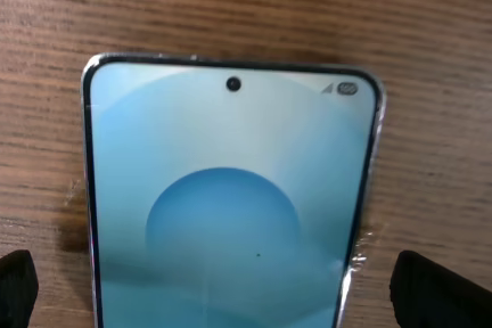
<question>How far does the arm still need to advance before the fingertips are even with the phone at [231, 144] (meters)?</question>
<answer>0.010</answer>
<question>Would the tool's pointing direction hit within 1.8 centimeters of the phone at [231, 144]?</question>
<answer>No.</answer>
